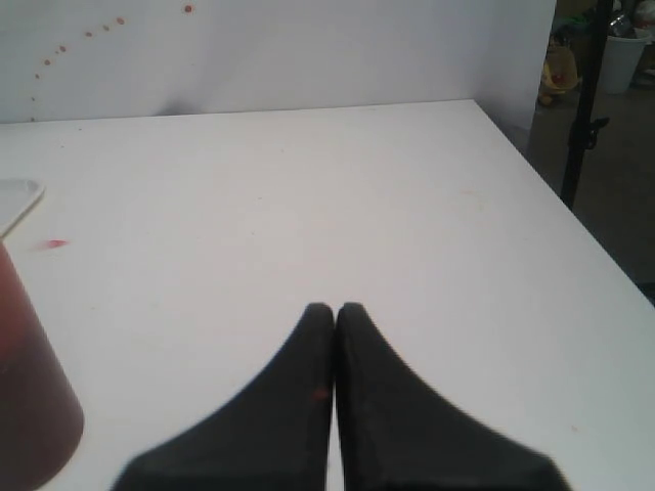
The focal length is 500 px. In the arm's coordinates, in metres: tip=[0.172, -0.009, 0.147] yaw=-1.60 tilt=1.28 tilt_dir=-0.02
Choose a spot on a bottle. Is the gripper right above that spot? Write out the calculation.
Bottle: at (26, 410)
Going straight down, the gripper lands: below the picture
Error right in the picture ~ -0.151 m
Error up in the picture ~ 0.071 m
Picture right, in the arm's axes = (cos(yaw), sin(yaw)) = (cos(-1.60), sin(-1.60)) = (-0.029, -1.000)
Picture up, in the arm's axes = (-sin(yaw), cos(yaw)) = (1.000, -0.029)
Move = error right * picture right + error up * picture up = -0.151 * (-0.029, -1.000) + 0.071 * (1.000, -0.029) = (0.075, 0.149) m
New position = tip + move = (0.172, -0.009) + (0.075, 0.149) = (0.247, 0.140) m
Length of the move = sqrt(0.075**2 + 0.149**2) = 0.167 m
Lined up (within 0.02 m)? 0.167 >= 0.02, so no
